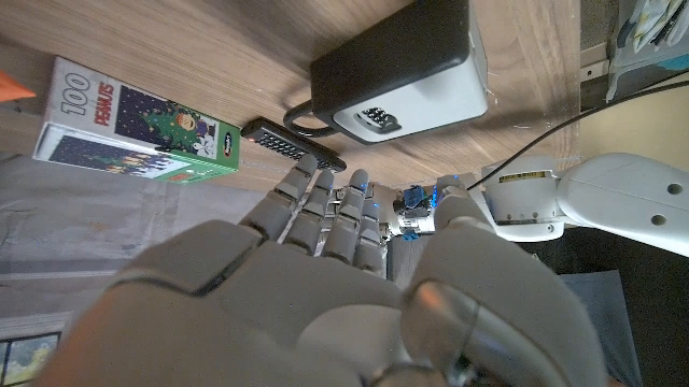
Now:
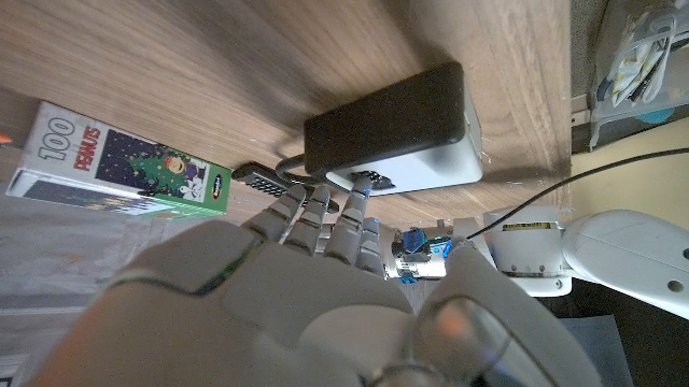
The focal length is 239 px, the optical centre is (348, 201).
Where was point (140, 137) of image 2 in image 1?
[151, 93]
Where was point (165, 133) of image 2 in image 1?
[175, 88]
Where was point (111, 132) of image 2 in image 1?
[124, 88]
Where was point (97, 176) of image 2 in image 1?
[116, 131]
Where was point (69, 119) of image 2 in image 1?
[84, 75]
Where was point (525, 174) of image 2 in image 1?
[533, 116]
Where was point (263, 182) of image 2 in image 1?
[271, 138]
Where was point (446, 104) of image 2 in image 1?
[451, 26]
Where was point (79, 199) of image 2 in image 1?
[100, 160]
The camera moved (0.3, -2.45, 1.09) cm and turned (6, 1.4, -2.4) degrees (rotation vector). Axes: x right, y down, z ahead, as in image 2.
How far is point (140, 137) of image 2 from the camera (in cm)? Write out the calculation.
Match in image 1: (151, 93)
Lens distortion: small, but non-square pixels can throw off triangulation
Depth by eye ~ 23.3 cm
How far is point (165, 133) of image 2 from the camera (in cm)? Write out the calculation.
Match in image 1: (175, 88)
Lens distortion: small, but non-square pixels can throw off triangulation
Depth by eye ~ 22.7 cm
